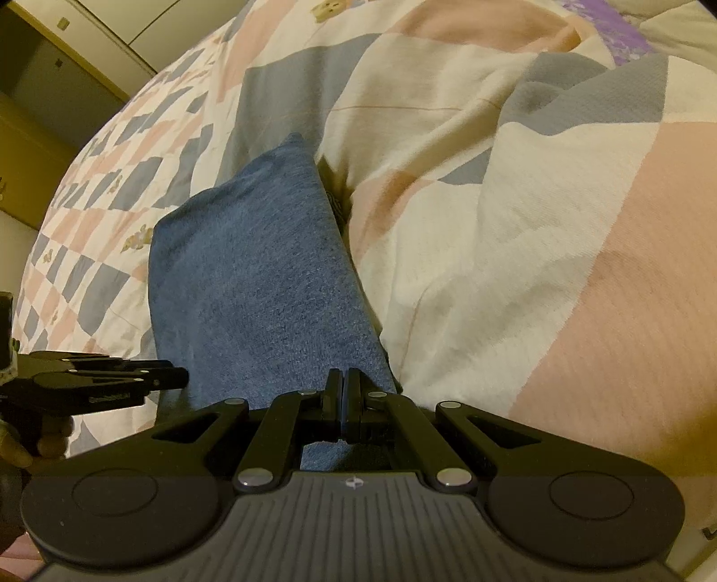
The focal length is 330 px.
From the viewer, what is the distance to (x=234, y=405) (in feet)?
0.286

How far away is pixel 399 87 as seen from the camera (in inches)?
6.69

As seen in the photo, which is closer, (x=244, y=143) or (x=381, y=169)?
(x=381, y=169)

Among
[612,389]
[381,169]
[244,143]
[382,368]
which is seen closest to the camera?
[612,389]

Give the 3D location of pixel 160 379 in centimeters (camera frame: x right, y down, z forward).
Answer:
(-16.9, 6.1, 24.2)

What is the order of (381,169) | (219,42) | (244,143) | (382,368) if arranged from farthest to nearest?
1. (219,42)
2. (244,143)
3. (381,169)
4. (382,368)

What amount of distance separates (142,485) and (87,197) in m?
1.119

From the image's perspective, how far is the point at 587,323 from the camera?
71 millimetres

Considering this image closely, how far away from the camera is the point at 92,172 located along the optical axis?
814 millimetres

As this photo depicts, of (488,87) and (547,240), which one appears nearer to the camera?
(547,240)

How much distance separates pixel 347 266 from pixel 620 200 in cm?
13.4

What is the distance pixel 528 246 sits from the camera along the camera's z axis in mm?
89

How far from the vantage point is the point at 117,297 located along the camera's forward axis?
40.6 centimetres

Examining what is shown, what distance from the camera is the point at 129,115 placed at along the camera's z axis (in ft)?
2.731

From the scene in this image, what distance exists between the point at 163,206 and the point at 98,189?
53.2cm

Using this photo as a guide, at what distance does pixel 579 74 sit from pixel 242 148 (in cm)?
26.9

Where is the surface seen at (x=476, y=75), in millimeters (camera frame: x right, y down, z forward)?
(68, -135, 152)

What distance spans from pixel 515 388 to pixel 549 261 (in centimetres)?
3.7

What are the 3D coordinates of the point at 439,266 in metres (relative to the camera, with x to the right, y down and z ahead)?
(0.032, -0.016, 0.131)

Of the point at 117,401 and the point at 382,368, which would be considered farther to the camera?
the point at 117,401

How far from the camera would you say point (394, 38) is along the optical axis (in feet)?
0.548

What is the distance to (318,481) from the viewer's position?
2.16 inches

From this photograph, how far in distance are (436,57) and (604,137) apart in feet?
0.434
